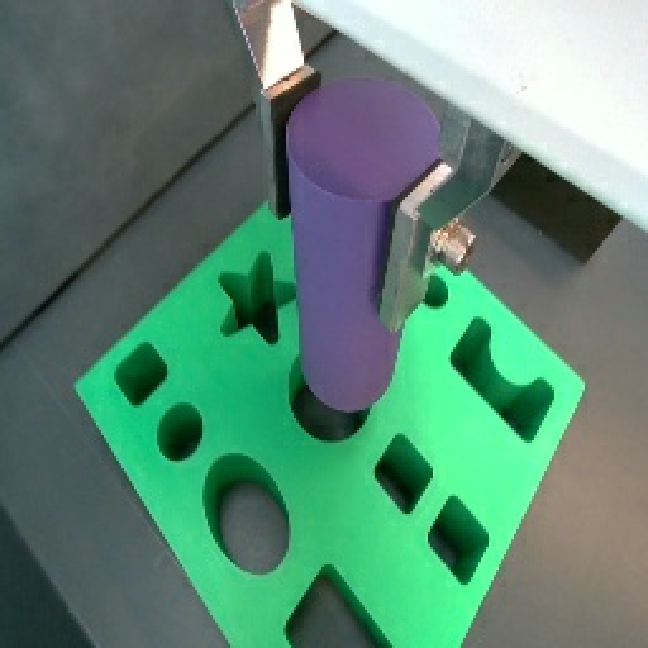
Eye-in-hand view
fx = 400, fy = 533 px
Prompt: Would you say point (525, 312) lies more than 79 cm from where the camera is?
a. Yes
b. No
Response: b

Prompt: Would you say point (512, 274) lies more than 20 cm from where the camera is?
a. Yes
b. No
Response: a

Prompt: Would you say point (272, 143) lies more than 6.9 cm from where the camera is?
a. Yes
b. No
Response: a

Prompt: Would you say point (105, 489) lies more than 10 cm from where the camera is?
a. Yes
b. No
Response: a

Prompt: Would you say point (24, 454) lies more than 50 cm from where the camera is?
a. Yes
b. No
Response: b

Prompt: Would you say point (99, 92) lies more than 20 cm from where the camera is?
a. Yes
b. No
Response: a

Prompt: How far back from the lens is point (170, 446)?
a. 13.1 cm
b. 25.0 cm
c. 6.9 cm
Response: b

